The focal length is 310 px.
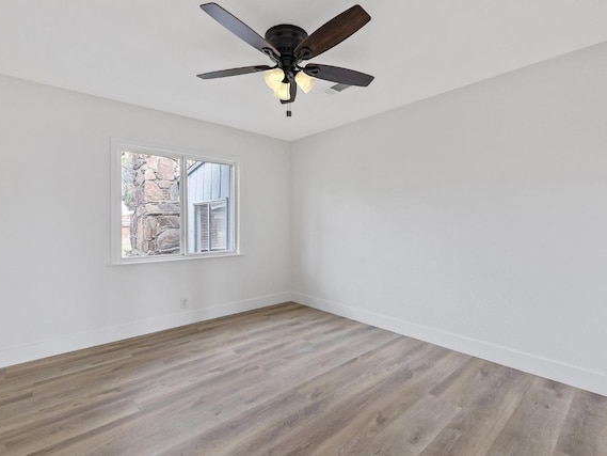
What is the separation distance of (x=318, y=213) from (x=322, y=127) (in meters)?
1.18

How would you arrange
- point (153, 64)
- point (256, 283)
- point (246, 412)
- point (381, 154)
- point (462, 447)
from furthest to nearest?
point (256, 283)
point (381, 154)
point (153, 64)
point (246, 412)
point (462, 447)

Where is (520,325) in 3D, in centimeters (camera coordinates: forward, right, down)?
(269, 188, 84)

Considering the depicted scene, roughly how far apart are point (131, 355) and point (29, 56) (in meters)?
2.67

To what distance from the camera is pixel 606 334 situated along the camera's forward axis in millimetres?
2290

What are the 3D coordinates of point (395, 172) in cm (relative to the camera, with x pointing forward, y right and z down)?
(361, 106, -64)

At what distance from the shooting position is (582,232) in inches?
93.4

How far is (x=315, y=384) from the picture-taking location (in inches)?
98.1

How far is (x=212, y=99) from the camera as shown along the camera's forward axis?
3.34m

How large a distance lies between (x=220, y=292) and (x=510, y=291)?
3.29 meters

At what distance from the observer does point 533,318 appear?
8.57ft

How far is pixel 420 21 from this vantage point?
80.5 inches

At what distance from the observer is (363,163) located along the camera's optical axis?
394 centimetres

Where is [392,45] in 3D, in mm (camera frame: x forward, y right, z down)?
(2320, 659, -1353)

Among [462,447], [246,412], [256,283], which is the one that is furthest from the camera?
[256,283]

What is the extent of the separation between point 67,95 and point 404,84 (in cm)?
326

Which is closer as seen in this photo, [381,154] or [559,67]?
[559,67]

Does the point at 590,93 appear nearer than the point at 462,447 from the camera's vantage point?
No

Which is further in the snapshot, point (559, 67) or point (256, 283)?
point (256, 283)

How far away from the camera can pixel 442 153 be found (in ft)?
10.5

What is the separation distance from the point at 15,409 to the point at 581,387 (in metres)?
4.12

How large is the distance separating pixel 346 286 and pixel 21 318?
3373mm

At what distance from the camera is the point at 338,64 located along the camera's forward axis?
2636 millimetres
